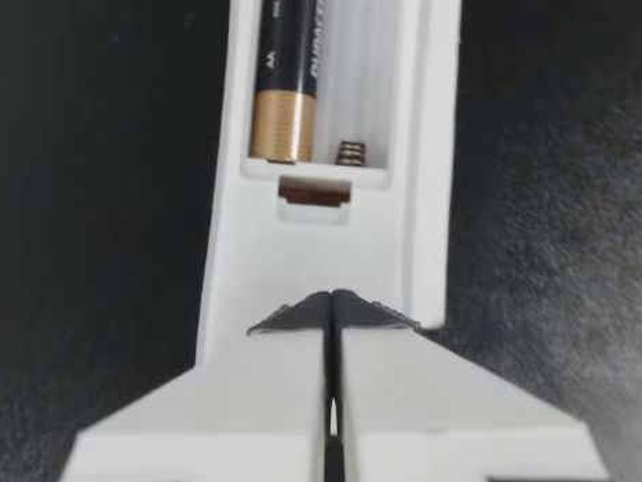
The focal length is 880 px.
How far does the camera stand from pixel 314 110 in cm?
20.5

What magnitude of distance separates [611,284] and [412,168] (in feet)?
0.202

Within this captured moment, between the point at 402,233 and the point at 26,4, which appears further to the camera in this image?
the point at 26,4

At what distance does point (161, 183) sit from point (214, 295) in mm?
43

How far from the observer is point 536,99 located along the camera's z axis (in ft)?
0.735

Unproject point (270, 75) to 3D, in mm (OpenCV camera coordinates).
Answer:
(-11, -37, 200)

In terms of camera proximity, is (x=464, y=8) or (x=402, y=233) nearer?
(x=402, y=233)

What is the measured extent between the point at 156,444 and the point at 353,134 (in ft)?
0.494

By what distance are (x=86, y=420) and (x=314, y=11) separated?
113mm

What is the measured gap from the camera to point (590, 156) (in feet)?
0.729

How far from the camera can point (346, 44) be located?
211 millimetres

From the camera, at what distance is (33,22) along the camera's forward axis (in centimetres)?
22.7

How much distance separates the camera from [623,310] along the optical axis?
0.218m

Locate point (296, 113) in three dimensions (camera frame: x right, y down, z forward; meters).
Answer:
(-0.005, -0.029, 0.199)

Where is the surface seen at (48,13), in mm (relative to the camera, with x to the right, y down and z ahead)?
(-69, -58, 227)

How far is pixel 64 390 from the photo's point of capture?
216mm

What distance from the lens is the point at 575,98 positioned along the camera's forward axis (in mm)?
224

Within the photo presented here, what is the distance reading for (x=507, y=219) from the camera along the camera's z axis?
0.221 m

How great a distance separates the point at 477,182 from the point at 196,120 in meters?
0.072

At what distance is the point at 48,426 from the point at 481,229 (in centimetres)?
11.8
